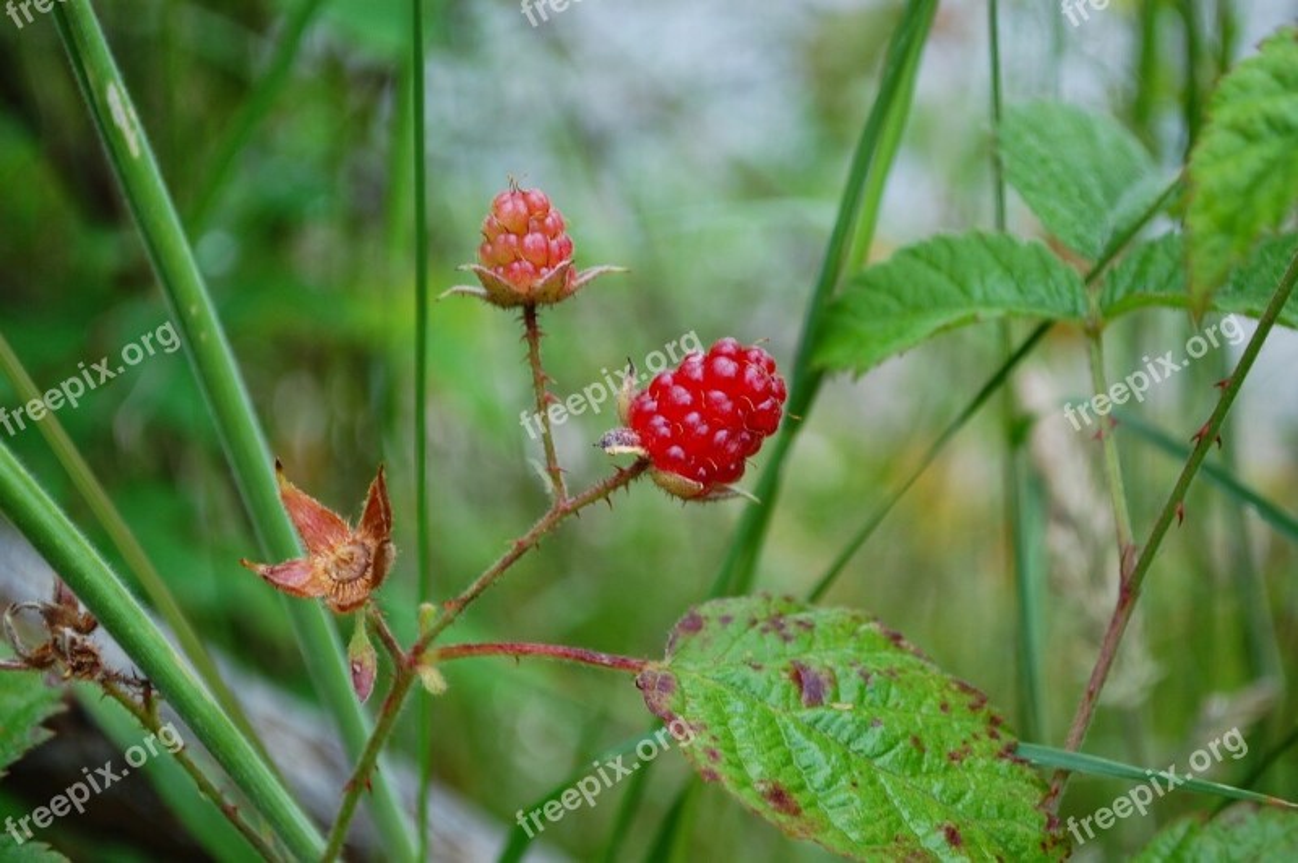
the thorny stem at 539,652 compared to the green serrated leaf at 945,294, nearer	The thorny stem
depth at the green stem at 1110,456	8 inches
